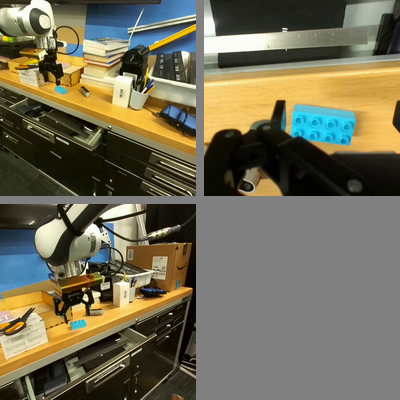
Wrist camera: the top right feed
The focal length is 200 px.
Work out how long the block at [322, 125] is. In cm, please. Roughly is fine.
Around 7 centimetres
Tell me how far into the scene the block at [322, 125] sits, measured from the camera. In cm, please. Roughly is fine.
Around 21 centimetres
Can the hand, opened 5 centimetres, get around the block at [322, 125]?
Yes
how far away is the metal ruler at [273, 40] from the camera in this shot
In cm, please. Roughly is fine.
Around 31 centimetres
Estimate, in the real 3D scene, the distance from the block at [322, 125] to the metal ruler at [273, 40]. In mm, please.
Around 167 millimetres
